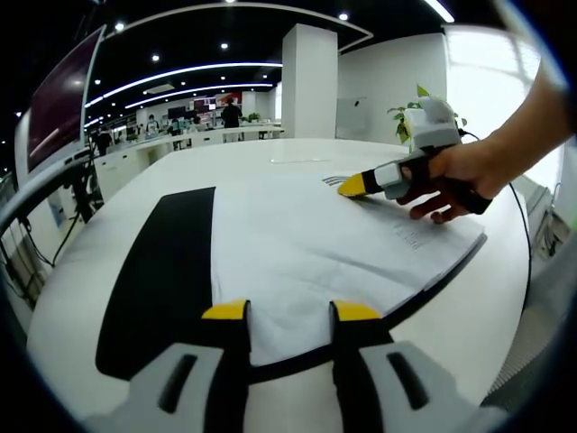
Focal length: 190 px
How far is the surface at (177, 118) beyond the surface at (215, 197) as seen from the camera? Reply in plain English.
Subtracting the depth of the surface at (215, 197) from that of the surface at (177, 118) gives 3871 mm.
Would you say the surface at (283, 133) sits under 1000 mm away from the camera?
no
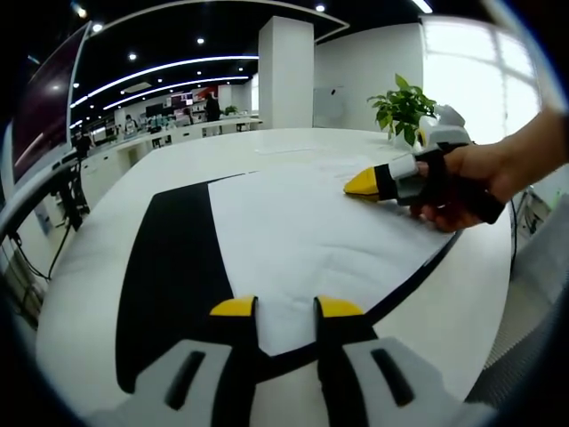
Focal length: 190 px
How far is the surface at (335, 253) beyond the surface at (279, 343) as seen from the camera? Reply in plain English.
Subtracting the depth of the surface at (279, 343) from that of the surface at (335, 253) gives 64 mm.
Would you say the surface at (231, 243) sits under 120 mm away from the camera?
no
